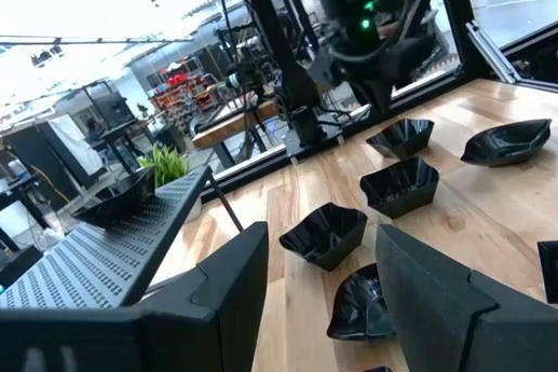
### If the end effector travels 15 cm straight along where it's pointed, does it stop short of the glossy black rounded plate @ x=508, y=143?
Yes.

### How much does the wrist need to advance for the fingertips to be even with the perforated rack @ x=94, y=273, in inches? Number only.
7.1

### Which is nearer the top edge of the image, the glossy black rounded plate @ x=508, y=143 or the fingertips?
The glossy black rounded plate @ x=508, y=143.

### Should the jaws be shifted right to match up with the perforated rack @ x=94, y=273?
No.

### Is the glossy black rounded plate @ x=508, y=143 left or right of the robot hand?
right

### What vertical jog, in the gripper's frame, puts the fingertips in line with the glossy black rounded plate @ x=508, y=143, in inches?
down 1.8

